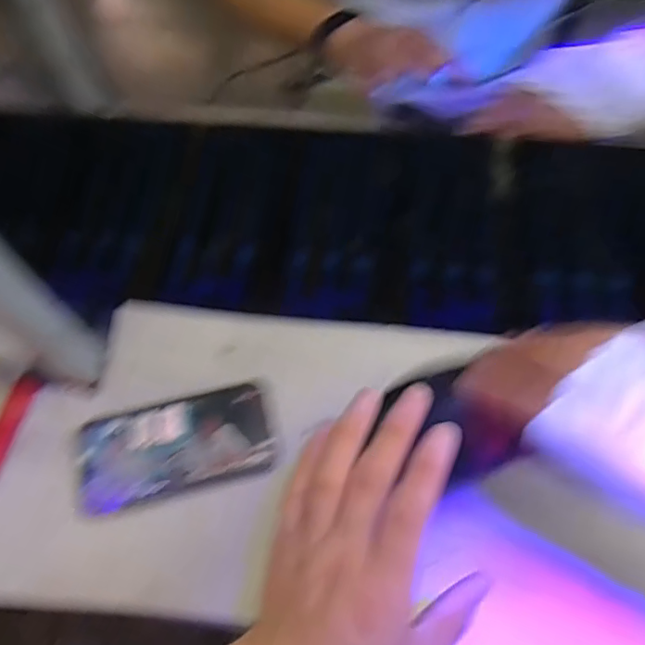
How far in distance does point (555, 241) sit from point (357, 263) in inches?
9.20

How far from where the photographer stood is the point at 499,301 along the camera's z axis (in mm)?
571

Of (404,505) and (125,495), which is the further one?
(125,495)

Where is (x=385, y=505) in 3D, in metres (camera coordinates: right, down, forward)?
(0.032, 0.092, 0.263)

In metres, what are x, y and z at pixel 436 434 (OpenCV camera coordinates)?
(0.059, 0.058, 0.269)

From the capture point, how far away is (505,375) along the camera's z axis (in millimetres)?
314

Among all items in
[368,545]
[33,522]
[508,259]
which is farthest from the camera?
[508,259]

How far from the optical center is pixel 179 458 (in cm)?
42.5

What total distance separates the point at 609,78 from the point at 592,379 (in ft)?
0.751

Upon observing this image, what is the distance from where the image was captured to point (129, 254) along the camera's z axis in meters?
0.617

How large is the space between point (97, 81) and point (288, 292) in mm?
269

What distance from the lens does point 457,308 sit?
1.877 ft

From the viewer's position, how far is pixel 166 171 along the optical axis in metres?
0.623

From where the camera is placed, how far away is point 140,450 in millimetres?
429

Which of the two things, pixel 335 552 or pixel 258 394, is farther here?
pixel 258 394

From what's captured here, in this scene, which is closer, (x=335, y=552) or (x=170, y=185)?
(x=335, y=552)

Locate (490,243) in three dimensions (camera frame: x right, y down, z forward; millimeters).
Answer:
(195, -92, 607)

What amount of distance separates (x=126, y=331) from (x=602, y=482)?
391 mm

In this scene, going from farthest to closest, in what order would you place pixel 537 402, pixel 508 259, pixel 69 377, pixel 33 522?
pixel 508 259 → pixel 69 377 → pixel 33 522 → pixel 537 402

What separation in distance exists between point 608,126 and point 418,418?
25.9 cm

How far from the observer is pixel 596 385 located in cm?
27.0

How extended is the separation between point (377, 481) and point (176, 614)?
0.227 metres

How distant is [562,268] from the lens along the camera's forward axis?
0.593m
